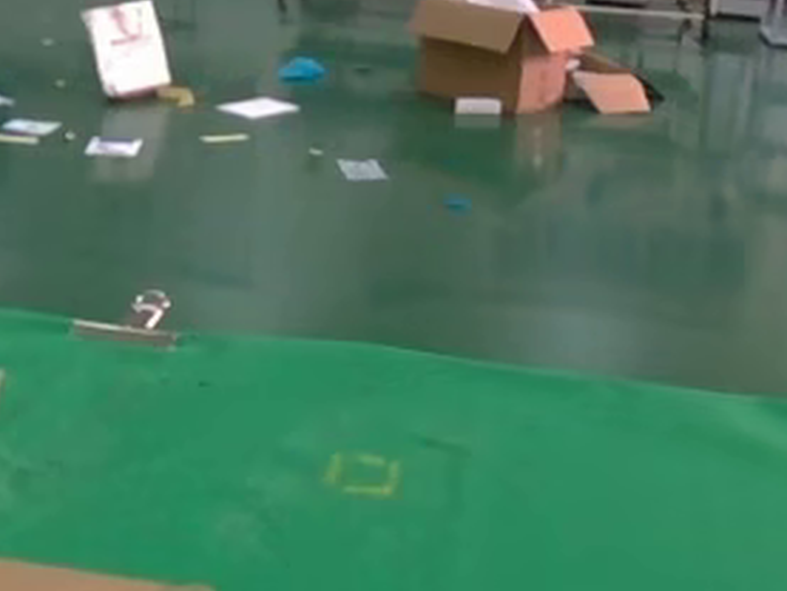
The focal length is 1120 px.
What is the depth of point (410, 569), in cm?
55.3
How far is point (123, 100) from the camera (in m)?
3.589
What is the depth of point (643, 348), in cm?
232.4
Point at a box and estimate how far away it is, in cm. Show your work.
Location: (481, 49)
Endpoints: (419, 47), (566, 63)
Span in the image = sqrt((566 - 419)**2 + (63 - 47)**2) = 148 px
Real span ~ 57.7 cm
Depth = focal length * real span / span in the image = 1120 * 57.7 / 148 = 436.6 cm
